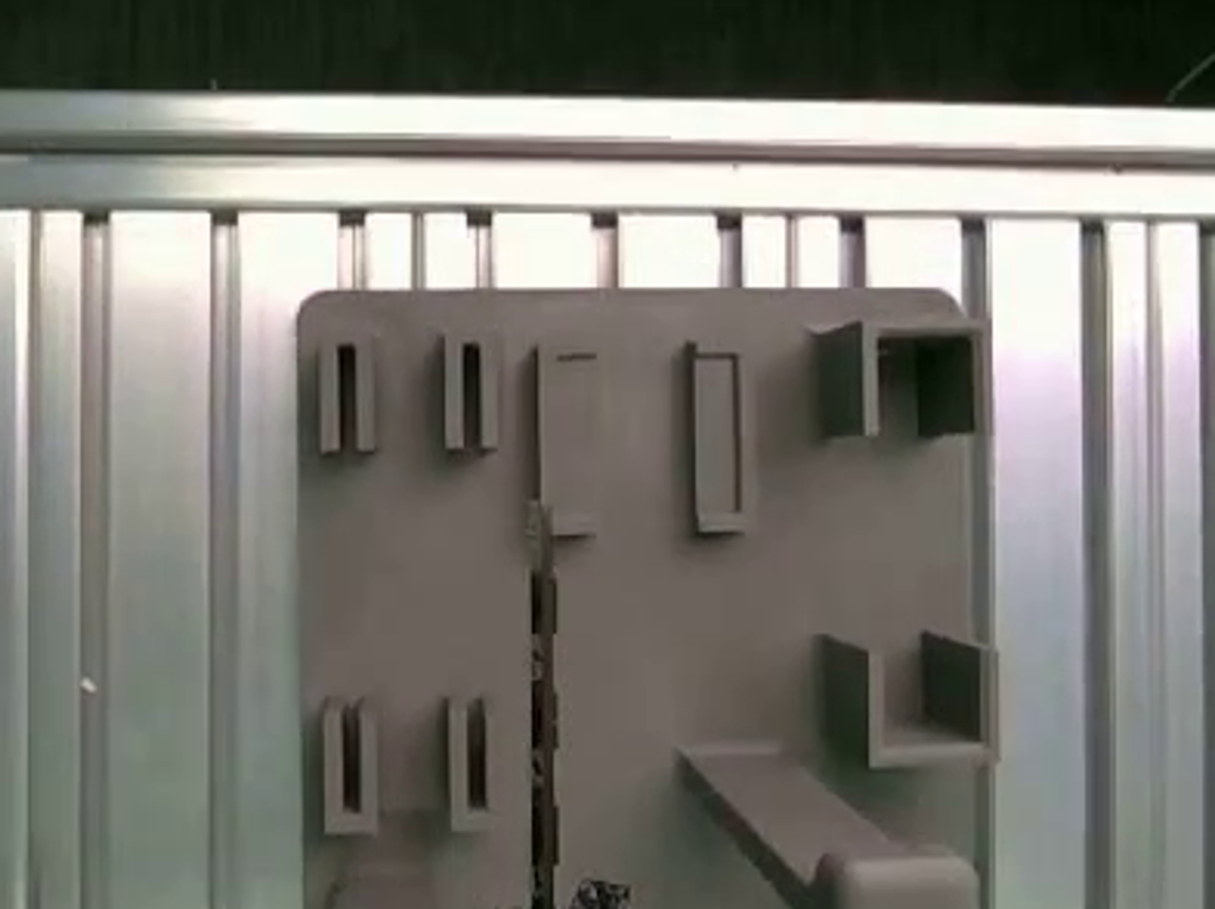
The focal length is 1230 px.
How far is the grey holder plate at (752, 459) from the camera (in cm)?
35.8
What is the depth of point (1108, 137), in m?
0.390
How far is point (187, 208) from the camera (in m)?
0.378
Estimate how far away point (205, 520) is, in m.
0.376
